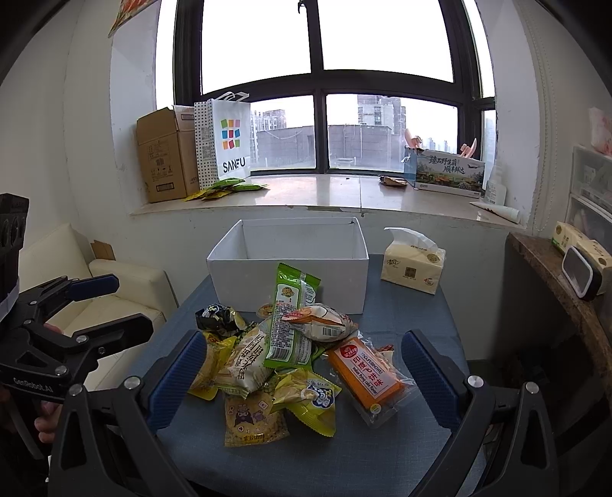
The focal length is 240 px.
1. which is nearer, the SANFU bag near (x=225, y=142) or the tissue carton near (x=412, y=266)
The tissue carton
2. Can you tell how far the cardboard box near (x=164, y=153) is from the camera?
29.5 inches
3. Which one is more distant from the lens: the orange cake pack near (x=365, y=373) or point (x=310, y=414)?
The orange cake pack near (x=365, y=373)
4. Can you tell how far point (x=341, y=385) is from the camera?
11.9 inches
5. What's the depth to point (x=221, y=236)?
28.4 inches
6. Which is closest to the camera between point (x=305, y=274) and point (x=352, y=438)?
Point (x=352, y=438)
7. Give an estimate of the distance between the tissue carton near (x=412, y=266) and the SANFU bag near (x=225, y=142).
34.9 inches
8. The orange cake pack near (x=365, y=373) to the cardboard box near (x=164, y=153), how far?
38.8 inches
